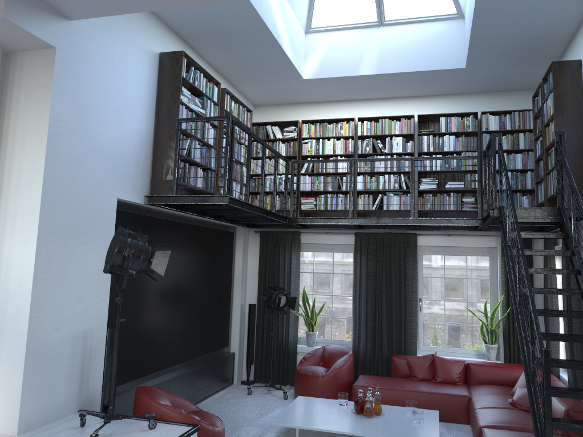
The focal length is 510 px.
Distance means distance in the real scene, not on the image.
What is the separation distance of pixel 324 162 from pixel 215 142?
5.36 feet

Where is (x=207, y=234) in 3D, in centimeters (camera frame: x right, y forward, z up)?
(-118, 712, -22)

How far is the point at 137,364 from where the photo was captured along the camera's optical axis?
5.49 m

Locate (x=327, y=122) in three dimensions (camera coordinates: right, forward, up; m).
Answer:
(0.58, 8.08, 1.54)

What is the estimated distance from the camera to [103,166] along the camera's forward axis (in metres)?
4.68

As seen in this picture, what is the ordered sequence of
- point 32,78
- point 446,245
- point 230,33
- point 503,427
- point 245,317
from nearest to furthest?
1. point 32,78
2. point 503,427
3. point 230,33
4. point 446,245
5. point 245,317

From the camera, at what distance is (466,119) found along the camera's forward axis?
24.1ft

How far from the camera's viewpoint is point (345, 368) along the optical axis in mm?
6935

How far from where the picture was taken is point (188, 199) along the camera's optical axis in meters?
5.23

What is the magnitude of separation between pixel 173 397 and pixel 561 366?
3377mm

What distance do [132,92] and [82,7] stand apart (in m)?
1.18

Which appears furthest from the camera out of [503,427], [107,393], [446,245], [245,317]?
[245,317]

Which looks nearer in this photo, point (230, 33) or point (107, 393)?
point (107, 393)

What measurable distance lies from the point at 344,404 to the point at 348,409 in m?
0.16

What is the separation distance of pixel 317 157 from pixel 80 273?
4516 mm

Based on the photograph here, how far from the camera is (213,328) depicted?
24.1 feet

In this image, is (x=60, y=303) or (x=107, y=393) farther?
(x=107, y=393)

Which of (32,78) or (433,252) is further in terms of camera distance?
(433,252)

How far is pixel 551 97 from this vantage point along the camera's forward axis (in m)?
5.59

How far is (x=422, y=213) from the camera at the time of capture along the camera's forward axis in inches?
300

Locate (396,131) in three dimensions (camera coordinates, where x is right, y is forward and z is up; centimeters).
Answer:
(158, 761, 131)

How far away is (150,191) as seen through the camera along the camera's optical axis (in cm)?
543

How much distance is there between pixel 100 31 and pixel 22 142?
1.30 metres
